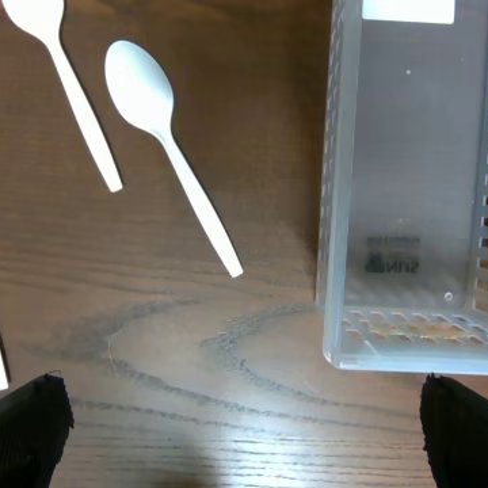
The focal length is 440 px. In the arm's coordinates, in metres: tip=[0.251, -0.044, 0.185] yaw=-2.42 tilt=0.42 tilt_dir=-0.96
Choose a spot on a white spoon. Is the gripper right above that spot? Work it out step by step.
White spoon: at (138, 87)
Going straight down, the gripper lands at: (225, 283)
Offset right in the image ≈ -0.057 m
Offset up in the image ≈ 0.126 m
Image right, in the arm's axes = (cos(yaw), sin(yaw)) = (cos(-2.42), sin(-2.42)) = (-0.751, -0.661)
Image up, in the arm's axes = (-sin(yaw), cos(yaw)) = (0.661, -0.751)
Move = offset right × image right + offset up × image up = -0.057 × (-0.751, -0.661) + 0.126 × (0.661, -0.751) = (0.126, -0.057) m
New position = tip + move = (0.251, -0.044) + (0.126, -0.057) = (0.377, -0.101) m
Length of the move = √(0.126² + (-0.057)²) = 0.138 m
Lined up (within 0.02 m)? 0.138 ≥ 0.02, so no
